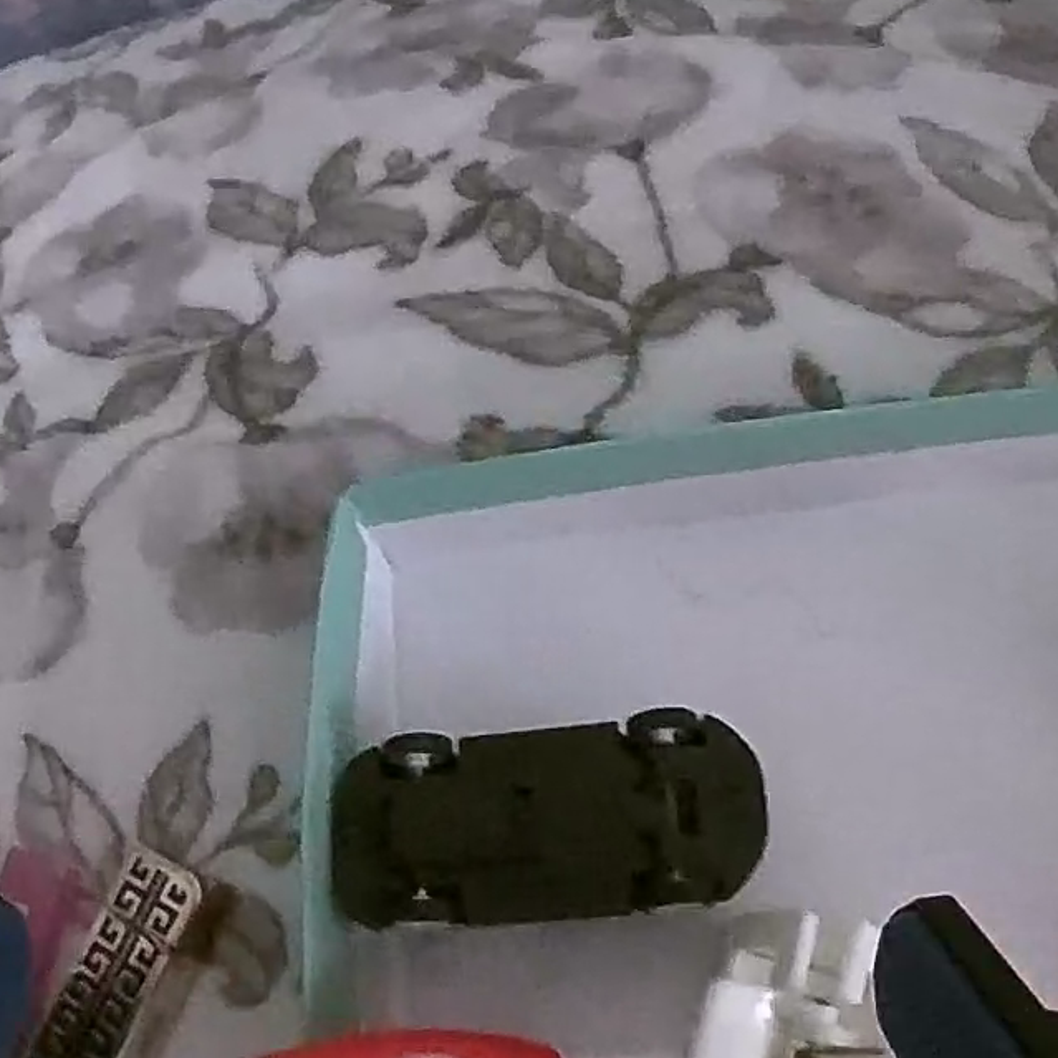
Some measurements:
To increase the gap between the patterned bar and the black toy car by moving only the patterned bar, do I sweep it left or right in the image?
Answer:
Left
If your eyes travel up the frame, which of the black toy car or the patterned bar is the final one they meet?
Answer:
The black toy car
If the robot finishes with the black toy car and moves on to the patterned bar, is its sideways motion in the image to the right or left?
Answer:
Left
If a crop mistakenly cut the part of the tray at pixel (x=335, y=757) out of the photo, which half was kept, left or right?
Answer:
Right
